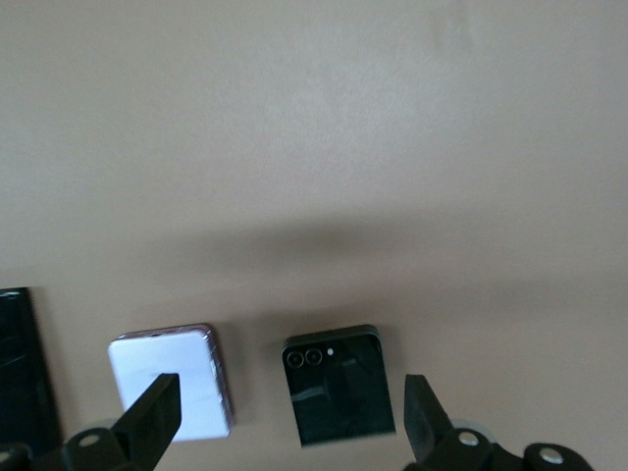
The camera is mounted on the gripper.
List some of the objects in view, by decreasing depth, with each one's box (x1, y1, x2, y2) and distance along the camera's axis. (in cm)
- black smartphone: [0, 288, 62, 456]; 28.5 cm
- black smartphone: [283, 325, 395, 445]; 27.3 cm
- white smartphone: [108, 324, 233, 442]; 26.7 cm

